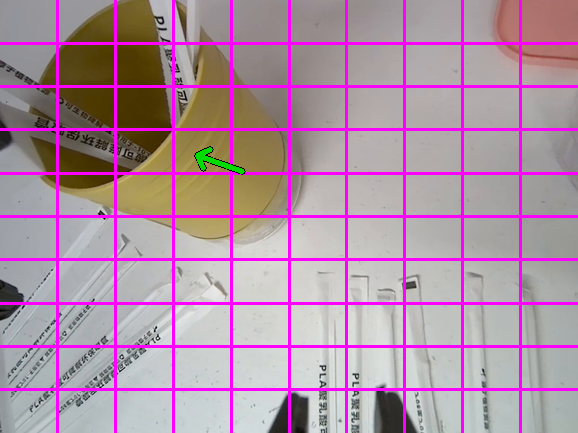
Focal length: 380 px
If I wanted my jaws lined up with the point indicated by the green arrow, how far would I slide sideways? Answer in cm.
7.6 cm left

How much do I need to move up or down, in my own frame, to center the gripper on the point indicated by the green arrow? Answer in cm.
1.5 cm up

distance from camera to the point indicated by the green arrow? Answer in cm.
20.2 cm

